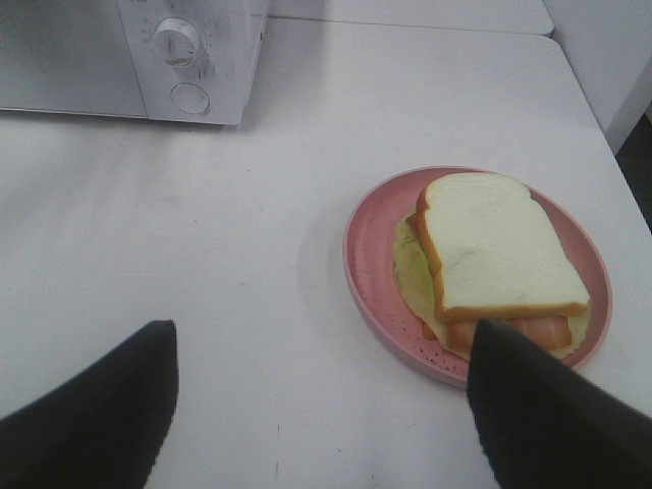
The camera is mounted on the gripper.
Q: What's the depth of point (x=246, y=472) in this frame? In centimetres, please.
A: 32.9
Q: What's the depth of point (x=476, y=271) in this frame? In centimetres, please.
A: 37.5
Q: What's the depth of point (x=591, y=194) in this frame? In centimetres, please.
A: 50.2
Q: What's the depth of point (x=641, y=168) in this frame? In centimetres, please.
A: 56.3
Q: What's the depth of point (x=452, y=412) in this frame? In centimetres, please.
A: 36.0
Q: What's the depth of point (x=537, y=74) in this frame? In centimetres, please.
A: 62.4
